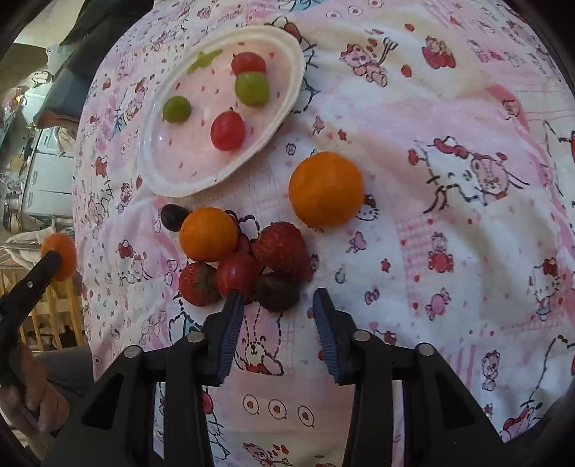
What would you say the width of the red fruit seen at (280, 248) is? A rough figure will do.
3 centimetres or so.

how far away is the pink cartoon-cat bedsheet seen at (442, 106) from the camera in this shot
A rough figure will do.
Roughly 10 centimetres.

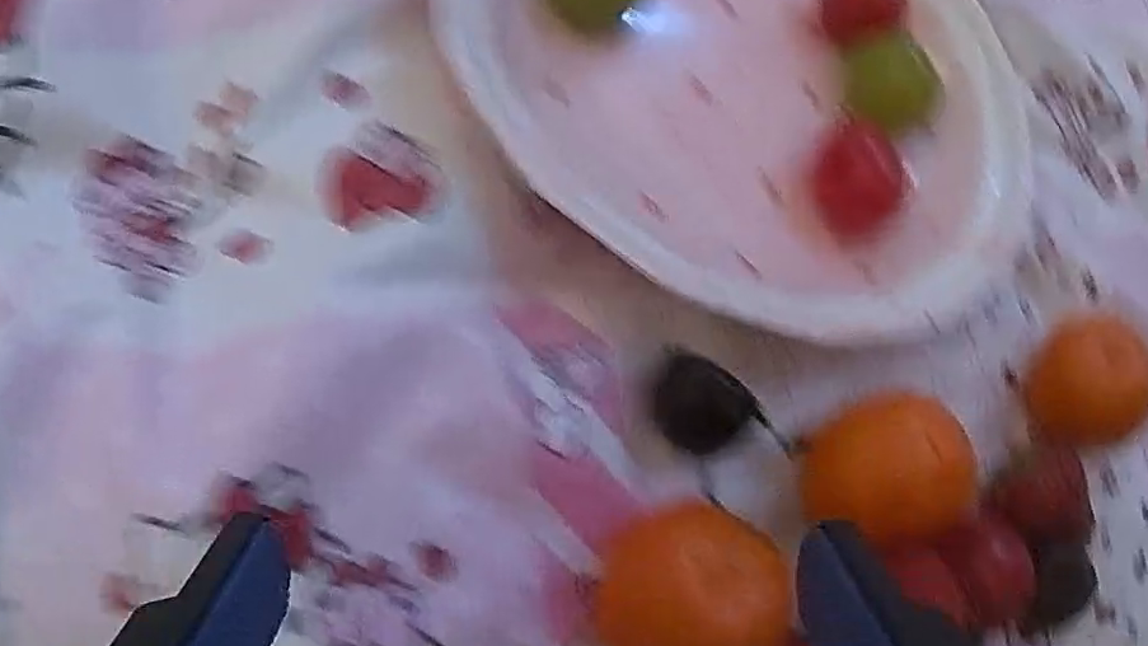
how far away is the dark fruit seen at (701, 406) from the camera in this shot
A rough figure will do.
Roughly 17 centimetres.

